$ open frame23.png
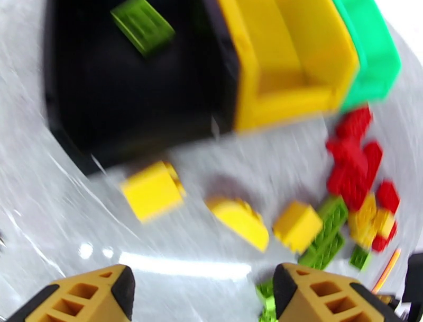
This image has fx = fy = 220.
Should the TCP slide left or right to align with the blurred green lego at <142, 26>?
left
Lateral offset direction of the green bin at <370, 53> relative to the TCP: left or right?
right
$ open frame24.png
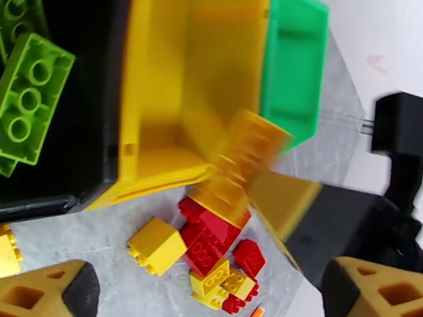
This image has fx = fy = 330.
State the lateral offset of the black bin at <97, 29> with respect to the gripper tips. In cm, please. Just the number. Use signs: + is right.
-6
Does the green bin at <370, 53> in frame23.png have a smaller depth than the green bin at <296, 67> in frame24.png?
Yes
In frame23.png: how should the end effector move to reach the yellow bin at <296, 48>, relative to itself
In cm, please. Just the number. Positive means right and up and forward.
(10, 11, 18)
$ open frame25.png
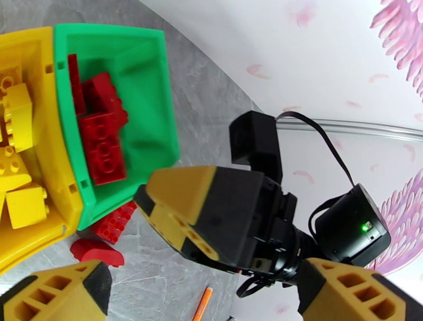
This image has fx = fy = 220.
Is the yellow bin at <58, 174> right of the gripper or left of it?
left
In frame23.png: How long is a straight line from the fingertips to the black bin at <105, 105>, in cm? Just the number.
16
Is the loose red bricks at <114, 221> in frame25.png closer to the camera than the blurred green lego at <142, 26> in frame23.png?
No
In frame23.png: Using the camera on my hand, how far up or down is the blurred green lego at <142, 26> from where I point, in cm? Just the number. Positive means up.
12
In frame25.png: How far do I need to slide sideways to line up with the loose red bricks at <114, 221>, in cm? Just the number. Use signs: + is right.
-11
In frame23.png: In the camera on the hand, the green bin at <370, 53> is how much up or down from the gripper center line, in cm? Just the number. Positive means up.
13
